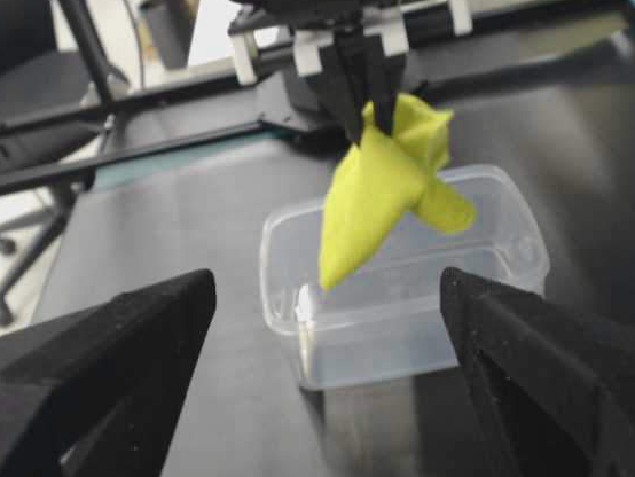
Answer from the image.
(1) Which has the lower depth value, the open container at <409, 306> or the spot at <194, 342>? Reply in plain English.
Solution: Should be the spot at <194, 342>.
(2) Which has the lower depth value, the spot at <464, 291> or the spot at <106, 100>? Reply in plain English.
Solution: Should be the spot at <464, 291>.
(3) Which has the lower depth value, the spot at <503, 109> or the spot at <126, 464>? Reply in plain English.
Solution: Should be the spot at <126, 464>.
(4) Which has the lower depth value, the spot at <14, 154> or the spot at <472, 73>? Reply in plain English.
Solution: Should be the spot at <472, 73>.
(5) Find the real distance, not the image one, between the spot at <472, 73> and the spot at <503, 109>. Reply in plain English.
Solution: Roughly 78 mm in a straight line.
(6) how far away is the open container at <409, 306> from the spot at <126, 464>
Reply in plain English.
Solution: They're about 363 mm apart.
